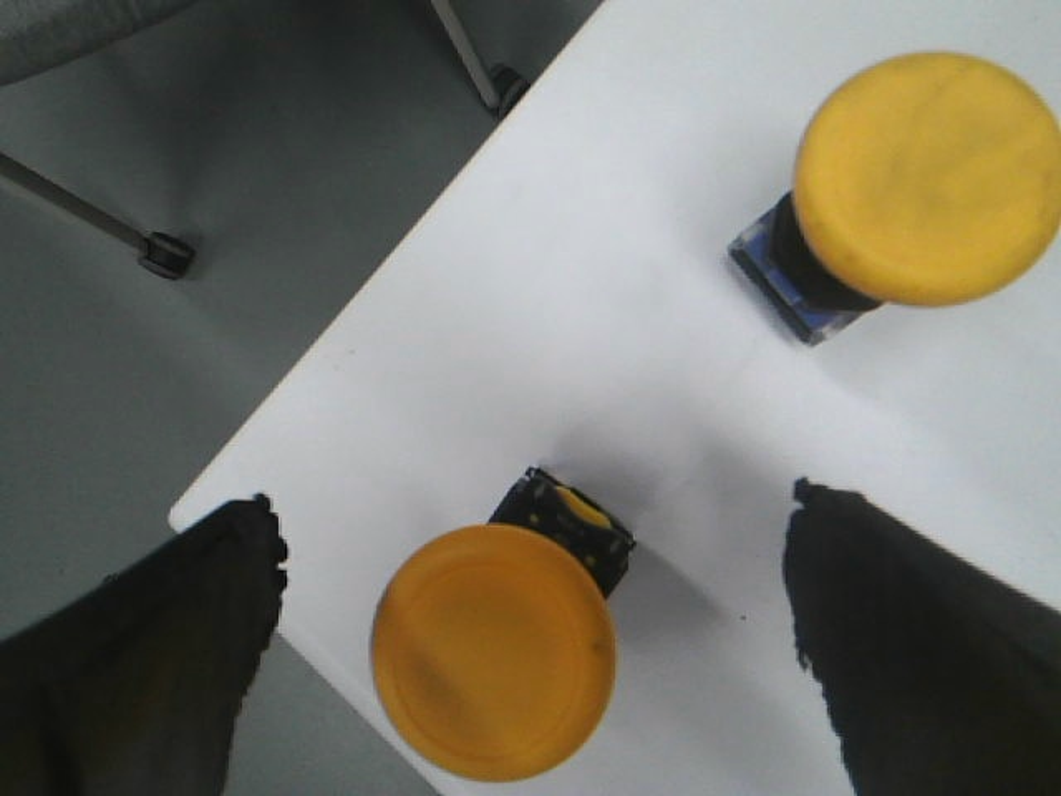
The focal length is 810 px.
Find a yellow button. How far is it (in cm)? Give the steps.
Location: (925, 191)
Edge pixels: (927, 53), (927, 304)
Size in pixels = 304 - 53 = 251 px
Physical size ~ 3.7 cm
Depth = focal length * physical size / size in pixels = 810 * 3.7 / 251 = 11.9 cm
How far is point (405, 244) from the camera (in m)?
0.208
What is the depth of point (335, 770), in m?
0.950
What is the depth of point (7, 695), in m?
0.062
